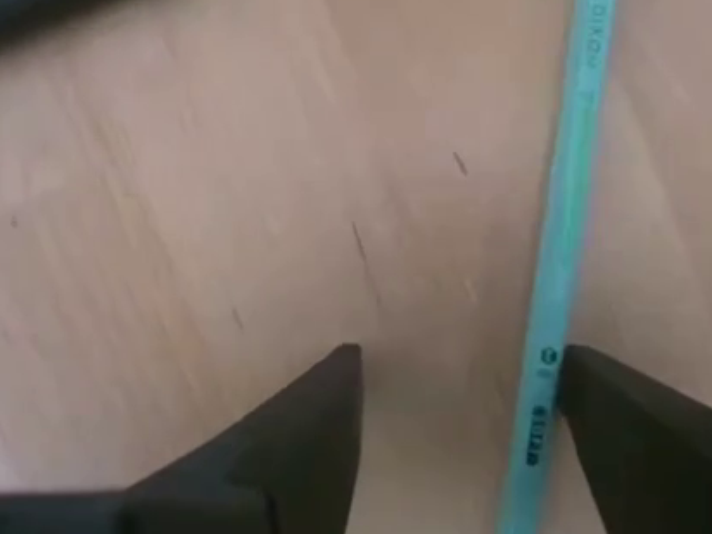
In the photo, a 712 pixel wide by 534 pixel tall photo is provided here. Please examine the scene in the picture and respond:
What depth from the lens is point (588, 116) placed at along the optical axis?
86 mm

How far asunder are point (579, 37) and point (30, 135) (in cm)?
9.0

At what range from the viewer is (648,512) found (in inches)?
2.53

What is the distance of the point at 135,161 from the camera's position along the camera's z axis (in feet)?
0.317

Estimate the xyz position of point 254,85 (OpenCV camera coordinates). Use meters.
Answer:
(-0.016, -0.029, 0.093)

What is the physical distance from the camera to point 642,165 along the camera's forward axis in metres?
0.086

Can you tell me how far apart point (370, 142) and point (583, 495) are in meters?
0.069

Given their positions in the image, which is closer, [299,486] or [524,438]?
[299,486]

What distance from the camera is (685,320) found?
86 millimetres

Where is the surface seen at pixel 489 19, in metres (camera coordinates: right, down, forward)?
(0.021, -0.039, 0.088)

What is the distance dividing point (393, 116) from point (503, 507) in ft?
0.221

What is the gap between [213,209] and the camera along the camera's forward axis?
9.5 centimetres

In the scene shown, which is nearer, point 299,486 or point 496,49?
point 299,486

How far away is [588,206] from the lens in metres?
0.087

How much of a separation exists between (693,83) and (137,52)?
0.294ft

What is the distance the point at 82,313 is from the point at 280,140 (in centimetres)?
4.4

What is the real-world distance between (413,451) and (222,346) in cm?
3.7

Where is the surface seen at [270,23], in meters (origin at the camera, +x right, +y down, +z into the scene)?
(-0.013, -0.039, 0.093)

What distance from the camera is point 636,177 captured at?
0.086 metres

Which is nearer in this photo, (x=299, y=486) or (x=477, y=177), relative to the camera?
(x=299, y=486)

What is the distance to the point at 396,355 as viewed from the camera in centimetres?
9.3
